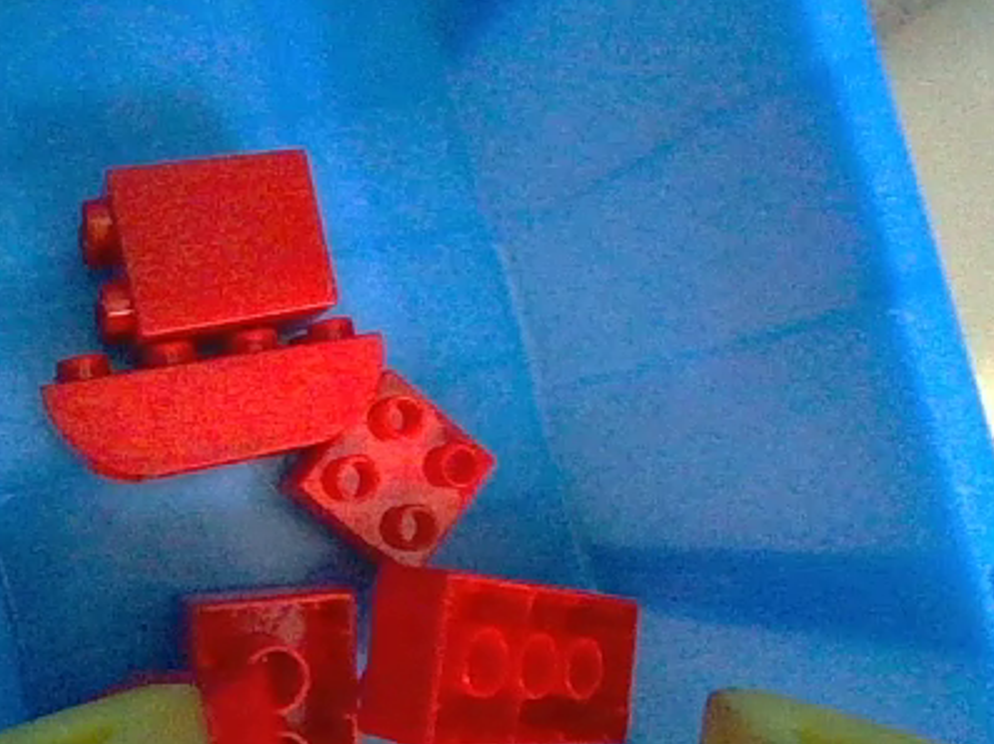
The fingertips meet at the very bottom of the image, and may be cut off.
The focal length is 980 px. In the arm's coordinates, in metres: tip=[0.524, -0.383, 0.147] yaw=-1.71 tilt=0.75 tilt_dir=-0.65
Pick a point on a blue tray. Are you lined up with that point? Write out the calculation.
Blue tray: pixel (555, 33)
Where the gripper would land if lowered straight down: (247, 648)
Error right in the picture ≈ 0.055 m
Error up in the picture ≈ 0.121 m
Picture right, in the arm's axes = (cos(yaw), sin(yaw)) = (cos(-1.71), sin(-1.71)) = (-0.139, -0.990)
Picture up, in the arm's axes = (-sin(yaw), cos(yaw)) = (0.990, -0.139)
Move = error right × picture right + error up × picture up = 0.055 × (-0.139, -0.990) + 0.121 × (0.990, -0.139) = (0.112, -0.071) m
Target = tip + move = (0.524, -0.383) + (0.112, -0.071) = (0.636, -0.454) m
Length of the move = √(0.112² + (-0.071)²) = 0.133 m
Lined up (within 0.02 m)? 0.133 ≥ 0.02, so no
